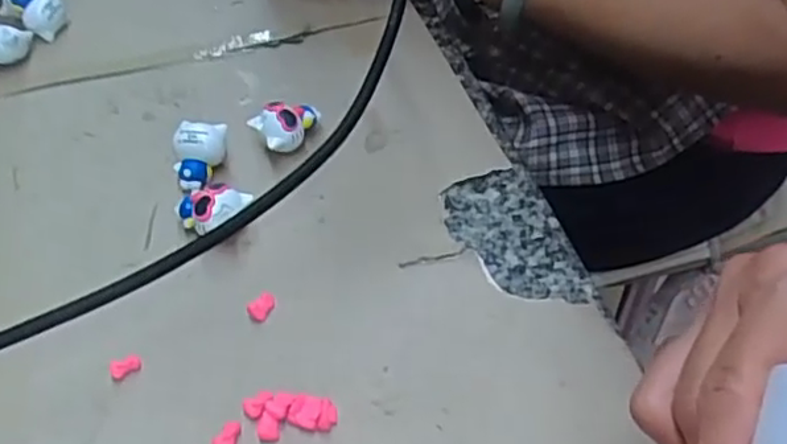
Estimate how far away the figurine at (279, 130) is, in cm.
38.9
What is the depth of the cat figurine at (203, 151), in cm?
37.7
